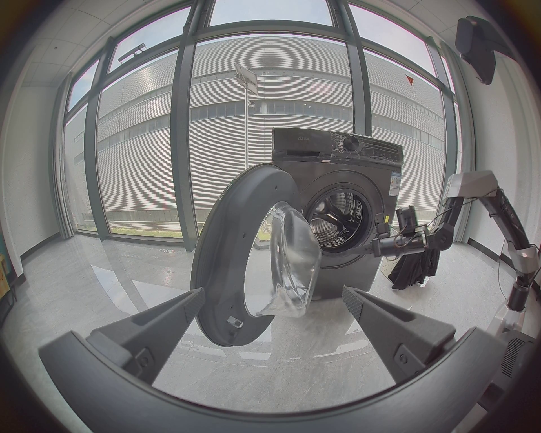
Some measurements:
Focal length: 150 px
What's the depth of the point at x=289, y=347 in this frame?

Around 19.2 inches

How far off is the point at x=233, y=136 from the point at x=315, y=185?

Around 35.0 inches

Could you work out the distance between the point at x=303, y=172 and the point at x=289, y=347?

Around 28.1 inches

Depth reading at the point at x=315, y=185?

Around 20.2 inches

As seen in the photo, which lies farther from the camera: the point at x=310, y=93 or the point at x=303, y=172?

The point at x=310, y=93

